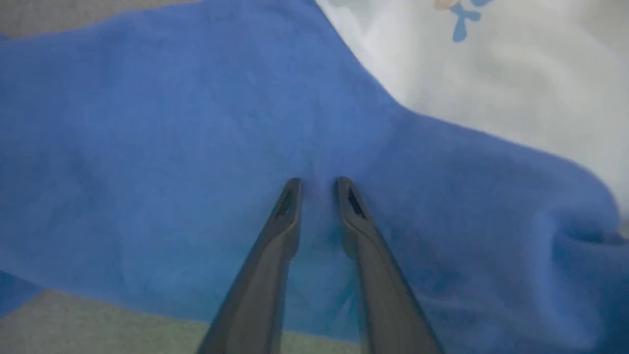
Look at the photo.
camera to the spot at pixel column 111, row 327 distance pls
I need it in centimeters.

10.6

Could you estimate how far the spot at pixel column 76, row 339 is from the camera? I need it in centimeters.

10.8

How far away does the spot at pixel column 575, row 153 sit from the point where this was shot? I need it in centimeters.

9.7

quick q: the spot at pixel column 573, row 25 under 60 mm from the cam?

no

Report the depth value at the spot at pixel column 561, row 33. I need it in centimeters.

10.3

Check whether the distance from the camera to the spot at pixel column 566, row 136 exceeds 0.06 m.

yes

